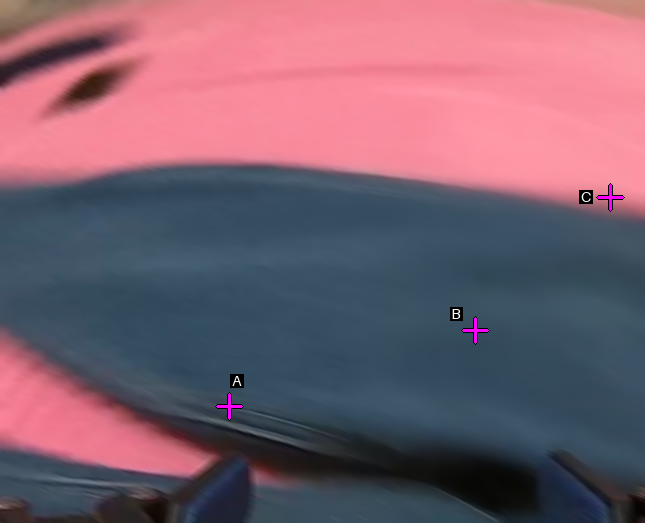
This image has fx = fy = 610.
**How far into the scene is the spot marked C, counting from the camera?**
37.1 centimeters

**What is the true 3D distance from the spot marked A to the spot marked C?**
27.9 centimeters

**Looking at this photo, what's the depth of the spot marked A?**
23.7 centimeters

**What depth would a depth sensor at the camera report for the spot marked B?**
25.9 centimeters

